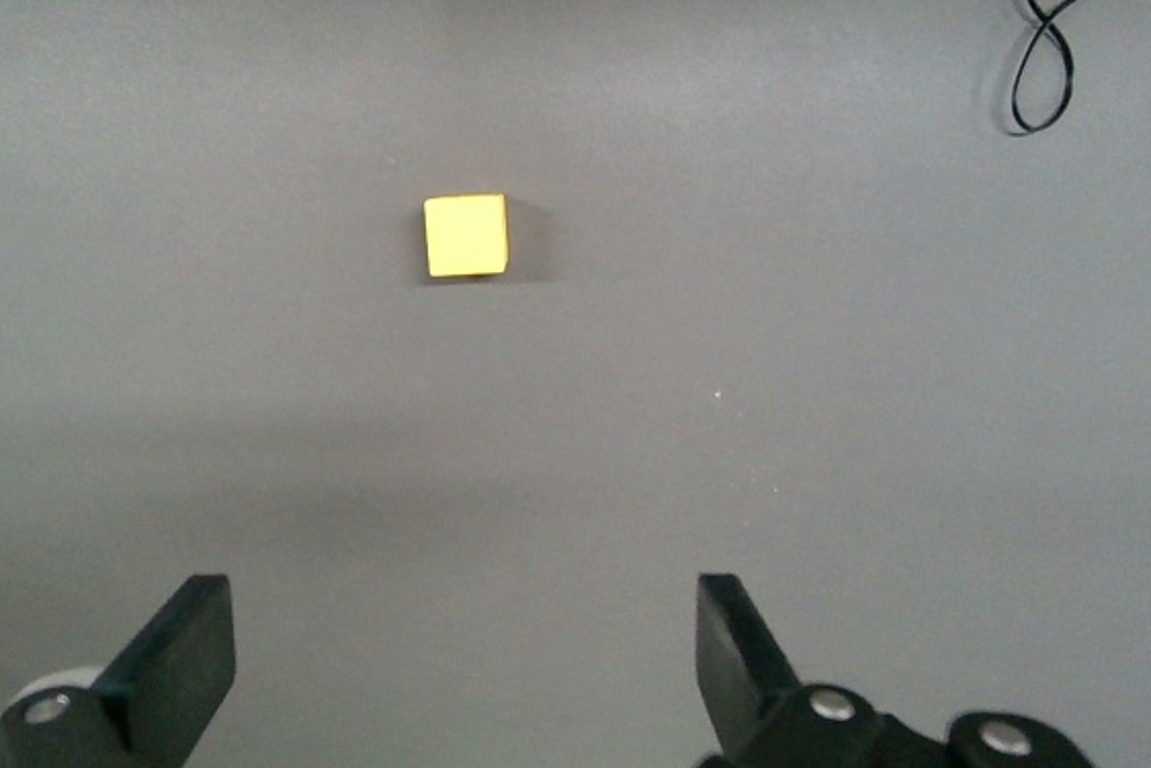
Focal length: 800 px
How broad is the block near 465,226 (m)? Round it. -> 0.05 meters
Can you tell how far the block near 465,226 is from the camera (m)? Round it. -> 0.51 meters
